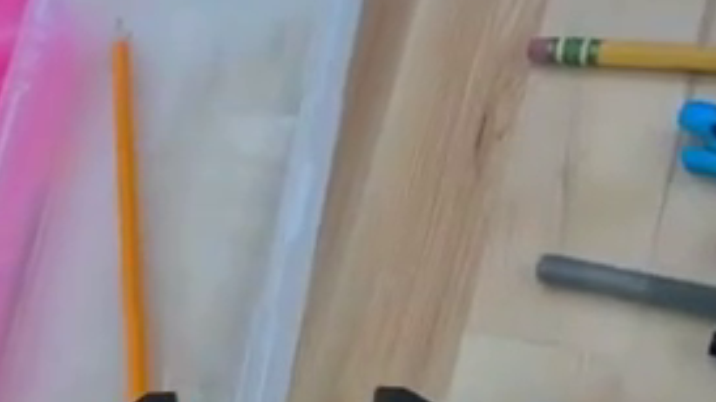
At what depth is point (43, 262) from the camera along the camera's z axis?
0.315m

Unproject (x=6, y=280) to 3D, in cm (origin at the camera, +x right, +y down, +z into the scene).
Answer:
(-13.2, 2.9, 30.2)

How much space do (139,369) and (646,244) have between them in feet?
0.520

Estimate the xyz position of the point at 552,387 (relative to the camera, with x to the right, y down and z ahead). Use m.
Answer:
(0.051, 0.051, 0.237)

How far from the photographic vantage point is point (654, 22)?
0.891 ft

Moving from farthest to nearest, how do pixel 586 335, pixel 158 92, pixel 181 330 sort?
pixel 158 92 → pixel 181 330 → pixel 586 335

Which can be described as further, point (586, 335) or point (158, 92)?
point (158, 92)

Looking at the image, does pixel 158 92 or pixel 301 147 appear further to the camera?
pixel 158 92

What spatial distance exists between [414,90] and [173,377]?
0.125 m

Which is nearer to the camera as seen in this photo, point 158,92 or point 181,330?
point 181,330

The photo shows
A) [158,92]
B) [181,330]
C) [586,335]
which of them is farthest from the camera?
[158,92]

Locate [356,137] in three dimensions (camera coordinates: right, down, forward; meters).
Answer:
(-0.002, -0.021, 0.294)

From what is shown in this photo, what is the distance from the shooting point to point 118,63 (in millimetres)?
338

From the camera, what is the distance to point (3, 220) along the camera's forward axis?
0.304 metres

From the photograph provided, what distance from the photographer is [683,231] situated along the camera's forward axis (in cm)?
24.3

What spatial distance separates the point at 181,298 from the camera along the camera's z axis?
290 mm

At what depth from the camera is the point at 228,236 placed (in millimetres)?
295

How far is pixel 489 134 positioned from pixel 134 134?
137 mm

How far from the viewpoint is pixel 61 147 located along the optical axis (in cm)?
32.8

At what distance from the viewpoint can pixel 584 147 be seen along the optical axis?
0.862 ft

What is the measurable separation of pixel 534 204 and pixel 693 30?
0.066m

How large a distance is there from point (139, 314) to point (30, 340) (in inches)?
2.15

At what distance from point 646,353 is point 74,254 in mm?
201
